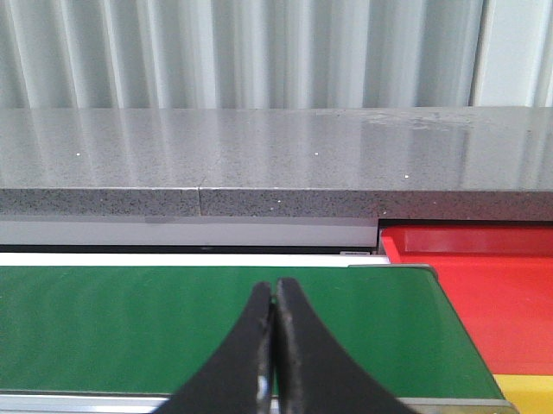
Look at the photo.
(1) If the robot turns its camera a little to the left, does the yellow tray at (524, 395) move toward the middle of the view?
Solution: no
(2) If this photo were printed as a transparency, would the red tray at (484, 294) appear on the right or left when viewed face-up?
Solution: right
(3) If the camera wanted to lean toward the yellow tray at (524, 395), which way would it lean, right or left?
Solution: right
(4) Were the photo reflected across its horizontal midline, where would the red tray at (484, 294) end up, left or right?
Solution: right
